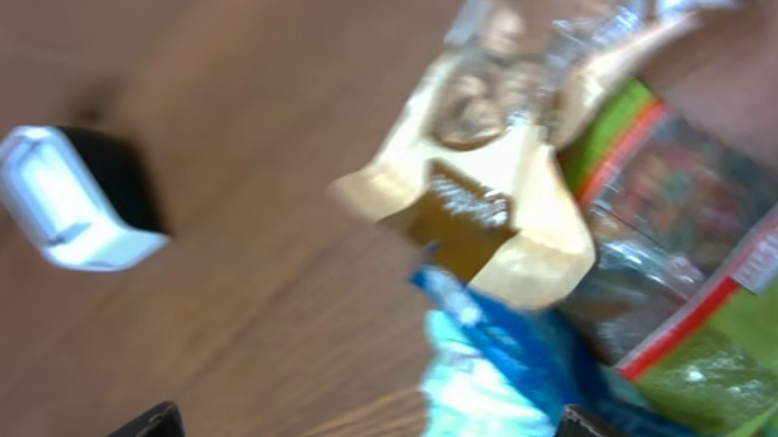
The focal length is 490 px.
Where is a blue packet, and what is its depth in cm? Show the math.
Position in the image: (527, 342)
Edges: (540, 411), (587, 349)
Span in pixels = sqrt((587 - 540)**2 + (411 - 349)**2) = 78 px
Real span ~ 4.0 cm
Distance = focal length * real span / span in pixels = 490 * 4.0 / 78 = 25.1 cm
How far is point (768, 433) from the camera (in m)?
0.204
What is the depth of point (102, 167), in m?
0.425
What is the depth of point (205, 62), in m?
0.423
